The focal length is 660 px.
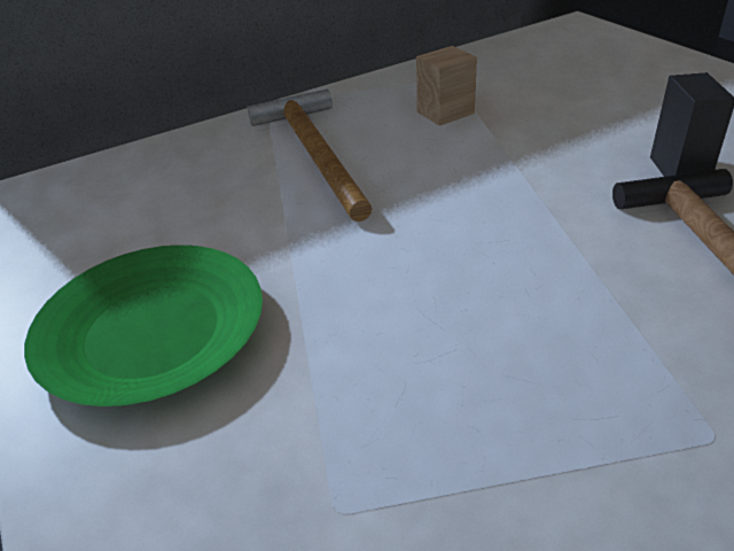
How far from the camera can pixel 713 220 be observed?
608mm

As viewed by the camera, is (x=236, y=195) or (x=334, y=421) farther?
(x=236, y=195)

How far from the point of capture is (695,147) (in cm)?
67.0

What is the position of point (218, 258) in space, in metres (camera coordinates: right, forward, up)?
(-0.140, 0.619, 0.016)

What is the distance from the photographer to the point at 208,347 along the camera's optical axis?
54.7cm

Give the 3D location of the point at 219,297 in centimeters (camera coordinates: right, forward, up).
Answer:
(-13.3, 59.3, -2.0)

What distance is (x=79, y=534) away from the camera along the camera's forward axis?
1.401 feet

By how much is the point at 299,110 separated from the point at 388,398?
1.536 ft

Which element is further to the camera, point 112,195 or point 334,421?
point 112,195

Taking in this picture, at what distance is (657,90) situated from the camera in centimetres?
88.1

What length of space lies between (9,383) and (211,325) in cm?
16.8

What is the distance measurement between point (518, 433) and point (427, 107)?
501 millimetres

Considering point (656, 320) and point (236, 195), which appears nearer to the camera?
point (656, 320)

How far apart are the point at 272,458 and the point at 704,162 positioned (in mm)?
522

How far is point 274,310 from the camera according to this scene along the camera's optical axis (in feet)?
1.925

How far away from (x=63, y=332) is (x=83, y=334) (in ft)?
0.052

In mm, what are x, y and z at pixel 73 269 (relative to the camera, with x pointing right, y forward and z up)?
(-292, 652, 6)

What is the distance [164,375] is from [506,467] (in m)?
0.270

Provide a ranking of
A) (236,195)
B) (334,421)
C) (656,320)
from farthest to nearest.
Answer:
1. (236,195)
2. (656,320)
3. (334,421)

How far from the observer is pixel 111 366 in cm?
53.8

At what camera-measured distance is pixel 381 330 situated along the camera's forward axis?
559 mm

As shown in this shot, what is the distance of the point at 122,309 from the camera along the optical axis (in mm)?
594

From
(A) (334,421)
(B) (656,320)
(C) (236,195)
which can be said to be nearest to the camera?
(A) (334,421)
